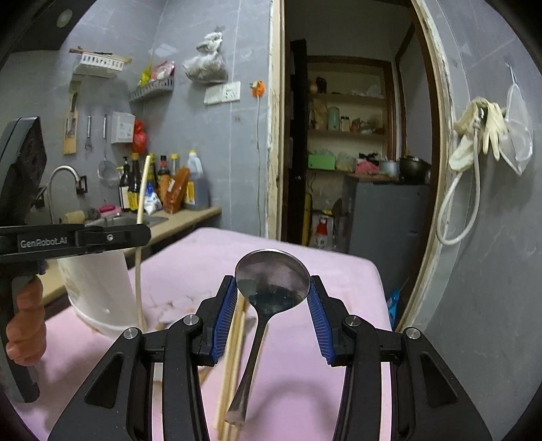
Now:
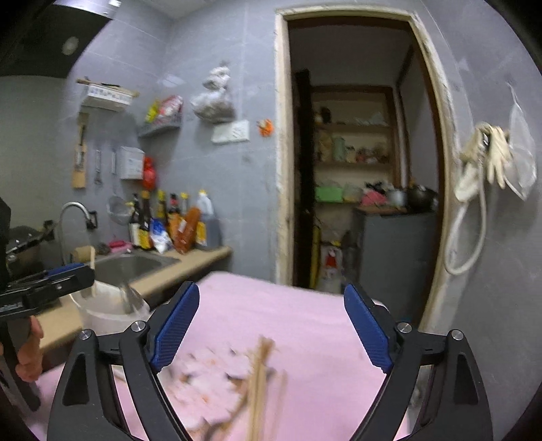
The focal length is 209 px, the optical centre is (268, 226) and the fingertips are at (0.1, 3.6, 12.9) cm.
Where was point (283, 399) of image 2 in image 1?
[262, 348]
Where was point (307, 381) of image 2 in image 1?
[289, 331]
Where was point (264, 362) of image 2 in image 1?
[244, 311]
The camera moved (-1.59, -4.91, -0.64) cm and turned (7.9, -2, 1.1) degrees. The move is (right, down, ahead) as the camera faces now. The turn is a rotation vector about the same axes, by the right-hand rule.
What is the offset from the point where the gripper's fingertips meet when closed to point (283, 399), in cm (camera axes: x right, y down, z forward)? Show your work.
Match in image 1: (262, 348)
Lens distortion: too large to triangulate
Depth ≈ 20.1 cm
Right of the camera ≈ 2.0 cm
Down from the camera ≈ 22.4 cm
Offset = (right, down, depth) - fingertips = (2.0, 22.4, 20.1) - (0.1, 3.6, 12.9) = (1.9, 18.8, 7.2) cm
Between the fingers? no
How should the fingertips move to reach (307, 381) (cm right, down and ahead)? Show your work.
Match in image 1: (289, 331)
Lens distortion: too large to triangulate
Depth ≈ 23.0 cm
Right of the camera ≈ 5.4 cm
Down from the camera ≈ 21.7 cm
Offset = (right, down, depth) - fingertips = (5.4, 21.7, 23.0) - (0.1, 3.6, 12.9) = (5.3, 18.1, 10.1) cm
Between the fingers? no
